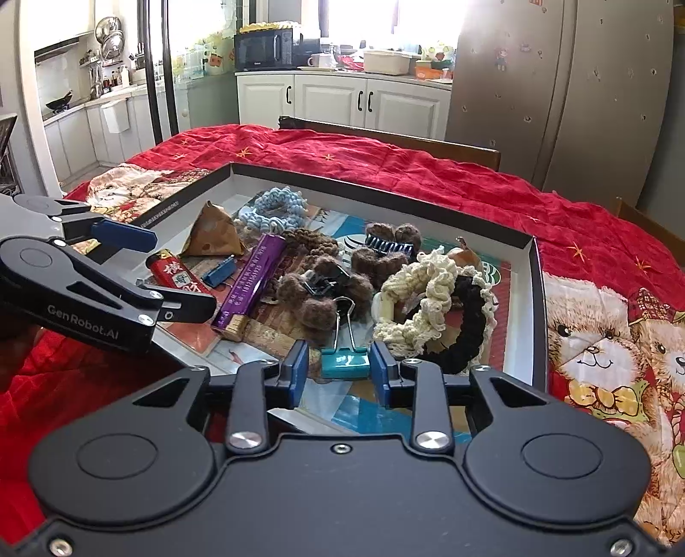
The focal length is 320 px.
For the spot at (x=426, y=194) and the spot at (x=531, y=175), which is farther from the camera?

The spot at (x=531, y=175)

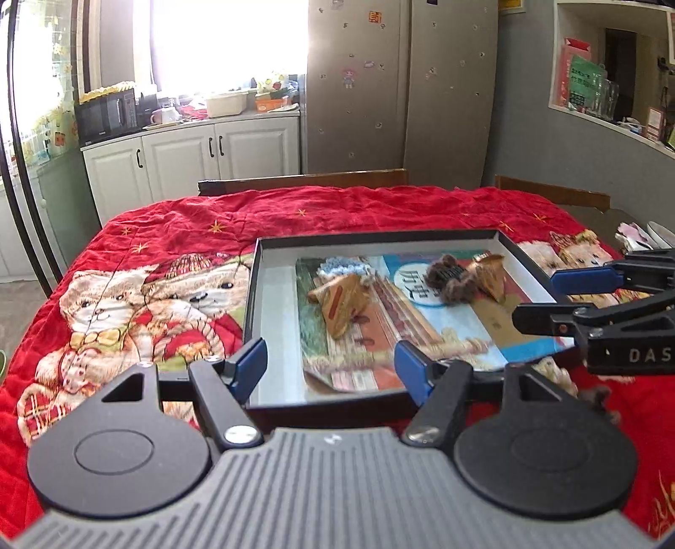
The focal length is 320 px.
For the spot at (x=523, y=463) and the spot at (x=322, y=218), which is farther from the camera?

The spot at (x=322, y=218)

